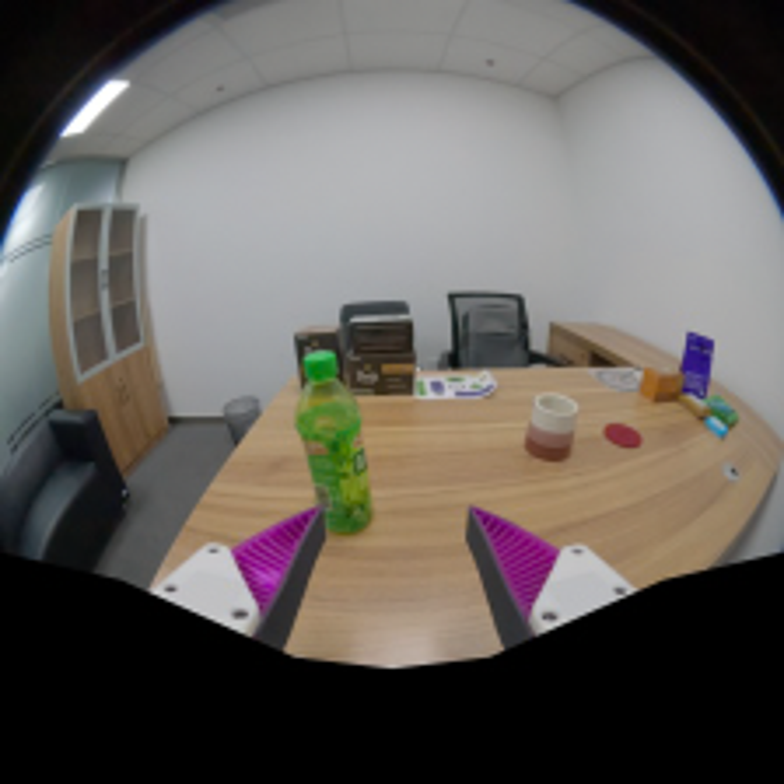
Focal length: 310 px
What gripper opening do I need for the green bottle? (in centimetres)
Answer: 5.2 centimeters
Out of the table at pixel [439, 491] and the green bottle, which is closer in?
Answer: The green bottle
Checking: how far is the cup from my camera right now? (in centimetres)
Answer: 39.5 centimeters
